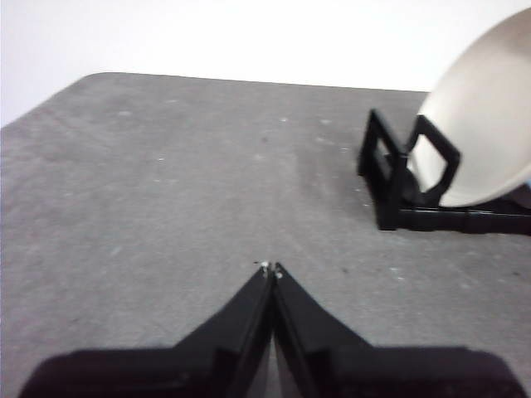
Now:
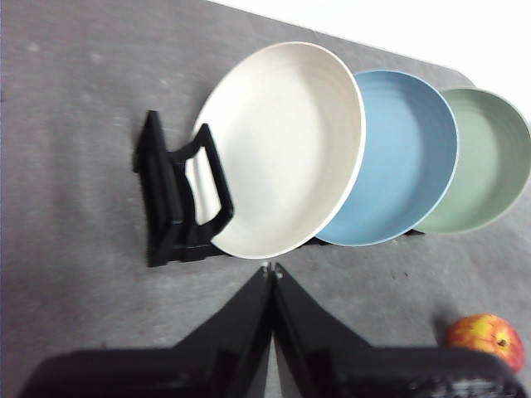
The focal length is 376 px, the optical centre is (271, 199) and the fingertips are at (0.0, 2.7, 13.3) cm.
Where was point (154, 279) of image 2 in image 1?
[386, 236]
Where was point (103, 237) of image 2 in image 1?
[338, 208]
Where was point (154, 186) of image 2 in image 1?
[378, 167]
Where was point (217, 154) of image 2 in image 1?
[438, 129]
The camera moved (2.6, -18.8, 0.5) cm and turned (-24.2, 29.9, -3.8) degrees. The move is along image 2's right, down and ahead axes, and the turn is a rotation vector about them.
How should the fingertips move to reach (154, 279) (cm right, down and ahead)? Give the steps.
Same point in image 1: (386, 236)
Lens distortion: small
Without the rotation = (386, 236) rotated by (24.2, -29.9, 3.8) degrees = (185, 71)
Shift in y = 71 - 279 = -208 px
Pixels from centre = 71 - 199 = -128 px
Depth = (focal length × move down - pixels from centre × move ahead) / shift = (376 × (-18.8) - (-128) × 0.5) / (-208) = (-7068.8 - (-64)) / (-208) = -7004.8 / (-208) = 33.7 cm
Right of the camera = (x - centre x) × depth / focal length = (154 - 271) × 33.7 / 376 = -10.5 cm
Down from the camera = (y - centre y) × depth / focal length = (279 - 199) × 33.7 / 376 = 7.2 cm
Offset = (right, down, depth) - fingertips = (-10.5, 7.2, 33.7) - (0.0, 2.7, 13.3) = (-10.5, 4.5, 20.4) cm
Would the fingertips close on that exact spot? no
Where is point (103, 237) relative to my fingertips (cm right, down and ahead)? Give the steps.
Same point in image 1: (338, 208)
Lens distortion: small
Without the rotation = (338, 208) rotated by (24.2, -29.9, 3.8) degrees = (135, 31)
Shift in y = 31 - 237 = -206 px
Pixels from centre = 31 - 199 = -168 px
Depth = (focal length × move down - pixels from centre × move ahead) / shift = (376 × (-18.8) - (-168) × 0.5) / (-206) = (-7068.8 - (-84)) / (-206) = -6984.8 / (-206) = 33.9 cm
Right of the camera = (x - centre x) × depth / focal length = (103 - 271) × 33.9 / 376 = -15.1 cm
Down from the camera = (y - centre y) × depth / focal length = (237 - 199) × 33.9 / 376 = 3.4 cm
Offset = (right, down, depth) - fingertips = (-15.1, 3.4, 33.9) - (0.0, 2.7, 13.3) = (-15.1, 0.7, 20.6) cm
Would the fingertips close on that exact spot? no
